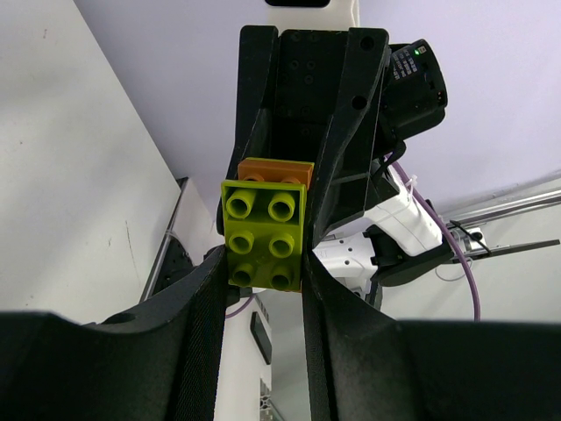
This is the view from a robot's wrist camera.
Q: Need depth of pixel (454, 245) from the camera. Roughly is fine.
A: 0.47 m
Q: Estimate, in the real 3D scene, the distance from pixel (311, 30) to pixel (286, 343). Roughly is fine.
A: 1.24 m
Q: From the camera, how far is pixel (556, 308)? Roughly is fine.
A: 1.16 m
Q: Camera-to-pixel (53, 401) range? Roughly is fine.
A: 0.04 m
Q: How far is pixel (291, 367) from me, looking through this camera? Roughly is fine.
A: 1.37 m
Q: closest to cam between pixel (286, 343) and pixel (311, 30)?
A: Pixel (311, 30)
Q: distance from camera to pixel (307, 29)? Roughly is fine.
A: 0.20 m
